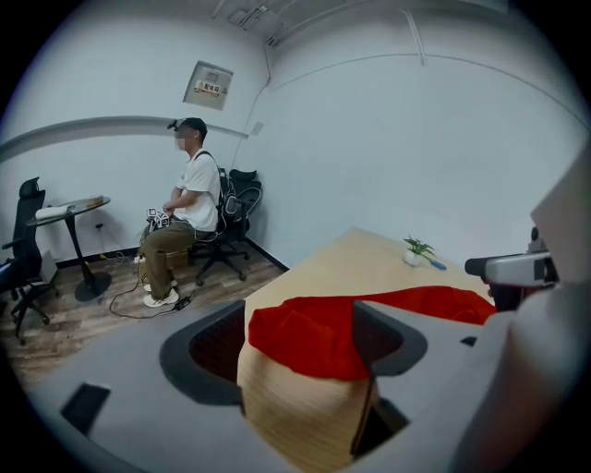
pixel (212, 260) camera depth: 48 inches
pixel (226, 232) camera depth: 42 inches
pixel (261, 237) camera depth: 67 inches
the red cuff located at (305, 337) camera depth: 5 inches
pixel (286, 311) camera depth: 6 inches
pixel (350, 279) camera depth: 10 inches
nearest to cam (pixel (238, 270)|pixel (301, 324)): Pixel (301, 324)
